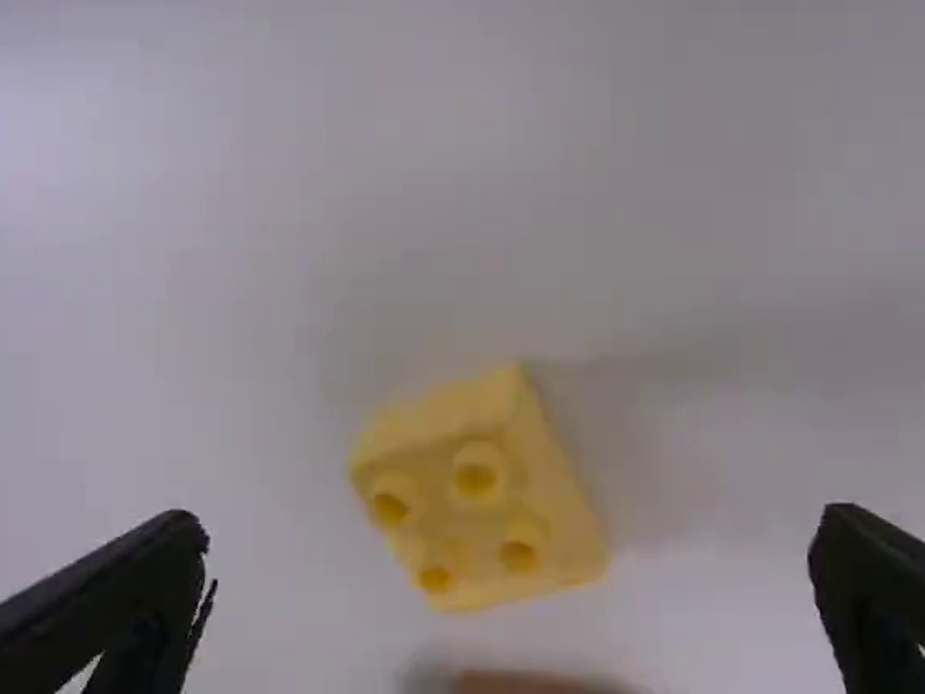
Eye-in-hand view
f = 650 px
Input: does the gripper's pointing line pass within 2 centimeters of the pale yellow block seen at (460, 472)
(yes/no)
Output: yes
